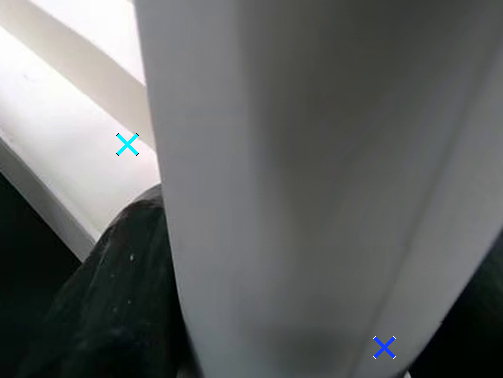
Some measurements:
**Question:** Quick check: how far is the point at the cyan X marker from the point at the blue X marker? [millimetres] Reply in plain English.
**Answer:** The real-world distance between the point at the cyan X marker and the point at the blue X marker is approximately 148 millimetres.

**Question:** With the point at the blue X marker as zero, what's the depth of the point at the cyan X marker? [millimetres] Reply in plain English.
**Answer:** The offset in depth of the point at the cyan X marker relative to the point at the blue X marker is 128 millimetres.

